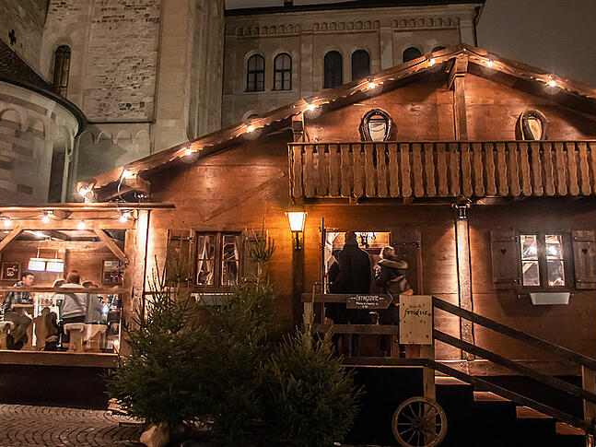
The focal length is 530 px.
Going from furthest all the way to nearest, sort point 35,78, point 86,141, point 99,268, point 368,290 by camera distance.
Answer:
1. point 86,141
2. point 35,78
3. point 99,268
4. point 368,290

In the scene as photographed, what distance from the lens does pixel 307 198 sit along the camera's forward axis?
10959mm

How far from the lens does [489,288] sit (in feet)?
36.5

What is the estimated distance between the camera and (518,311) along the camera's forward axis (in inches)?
435

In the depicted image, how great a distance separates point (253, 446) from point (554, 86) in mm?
9519

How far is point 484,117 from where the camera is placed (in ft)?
39.4

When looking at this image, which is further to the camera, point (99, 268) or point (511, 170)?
point (99, 268)

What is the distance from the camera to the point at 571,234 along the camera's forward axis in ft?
36.5

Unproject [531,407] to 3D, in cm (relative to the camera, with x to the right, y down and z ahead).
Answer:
(357, 281, 816)

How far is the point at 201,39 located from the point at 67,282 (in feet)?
58.2

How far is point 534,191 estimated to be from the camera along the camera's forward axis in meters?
10.7

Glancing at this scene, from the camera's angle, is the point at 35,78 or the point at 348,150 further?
the point at 35,78

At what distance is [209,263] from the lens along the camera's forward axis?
1131cm

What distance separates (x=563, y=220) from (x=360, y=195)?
4.45 meters

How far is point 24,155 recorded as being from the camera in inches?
731

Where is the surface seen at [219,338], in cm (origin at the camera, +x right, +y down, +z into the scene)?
(-121, 178, 818)

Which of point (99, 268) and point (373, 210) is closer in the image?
point (373, 210)

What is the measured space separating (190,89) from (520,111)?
16543 mm

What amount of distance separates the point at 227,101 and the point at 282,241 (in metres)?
21.6

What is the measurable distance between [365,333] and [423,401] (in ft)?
4.44

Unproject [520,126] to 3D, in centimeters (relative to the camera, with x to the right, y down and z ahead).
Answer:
(490, -214, 1181)

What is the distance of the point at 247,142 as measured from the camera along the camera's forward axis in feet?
38.8

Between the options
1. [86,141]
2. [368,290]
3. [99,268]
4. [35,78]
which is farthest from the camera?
[86,141]
